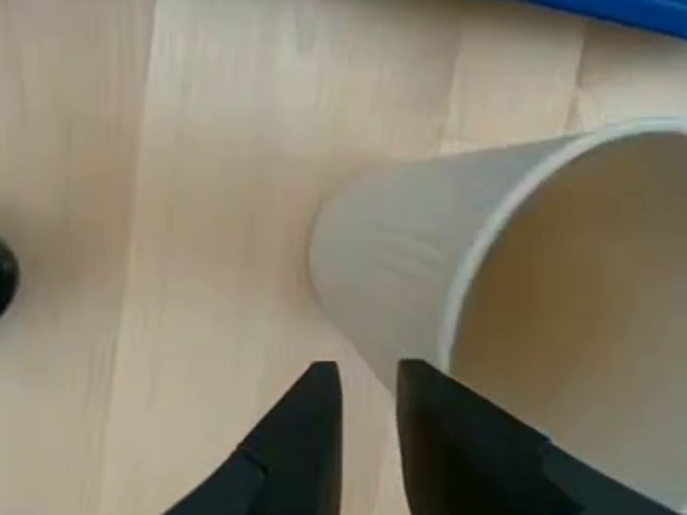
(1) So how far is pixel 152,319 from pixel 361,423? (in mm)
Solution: About 78 millimetres.
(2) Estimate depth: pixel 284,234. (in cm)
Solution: Its depth is about 20.1 centimetres.
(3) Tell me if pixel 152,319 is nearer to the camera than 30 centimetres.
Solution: yes
